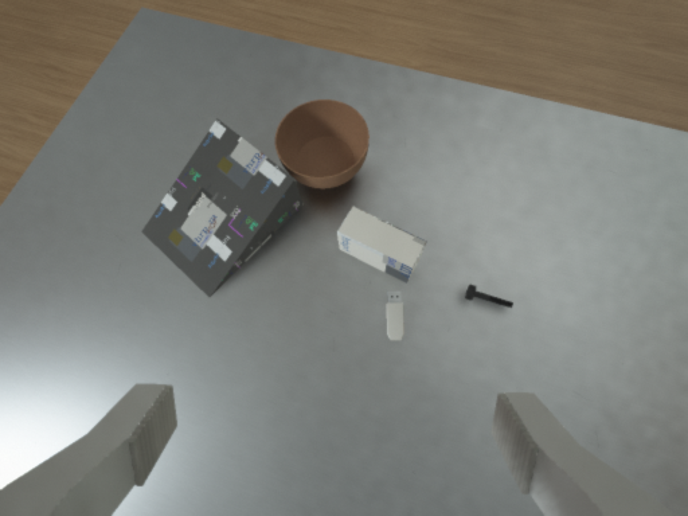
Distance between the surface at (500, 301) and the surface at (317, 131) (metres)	0.26
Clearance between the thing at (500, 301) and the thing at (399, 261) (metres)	0.05
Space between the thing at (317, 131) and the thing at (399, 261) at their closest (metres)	0.03
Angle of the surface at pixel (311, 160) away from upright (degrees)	90
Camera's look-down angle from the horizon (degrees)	70
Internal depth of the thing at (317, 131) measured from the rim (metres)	0.04
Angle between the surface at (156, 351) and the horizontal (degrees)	0
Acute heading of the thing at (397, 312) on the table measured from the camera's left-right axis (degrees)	89
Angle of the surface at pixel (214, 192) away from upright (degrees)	69
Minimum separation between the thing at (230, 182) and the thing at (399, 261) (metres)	0.06
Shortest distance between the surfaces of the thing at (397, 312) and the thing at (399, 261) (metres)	0.01
